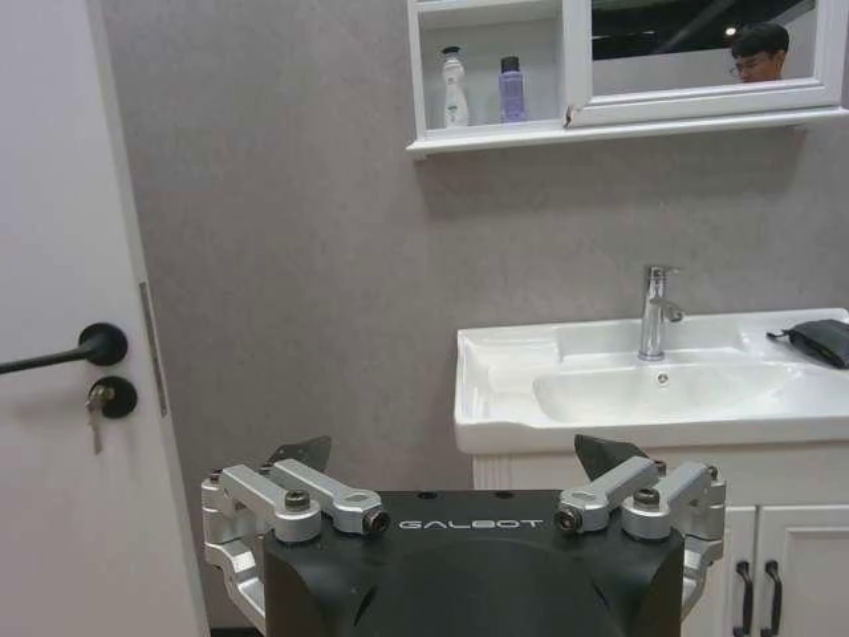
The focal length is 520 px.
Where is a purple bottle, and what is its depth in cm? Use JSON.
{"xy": [511, 82], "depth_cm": 97.3}
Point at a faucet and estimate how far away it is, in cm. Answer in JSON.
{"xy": [658, 311], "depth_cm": 102.9}
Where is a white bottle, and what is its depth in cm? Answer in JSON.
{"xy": [453, 69], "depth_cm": 97.0}
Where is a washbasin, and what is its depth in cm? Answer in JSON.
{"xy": [537, 385], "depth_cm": 101.3}
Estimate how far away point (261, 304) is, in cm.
116.0
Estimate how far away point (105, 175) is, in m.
0.569
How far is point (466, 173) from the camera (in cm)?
108.3
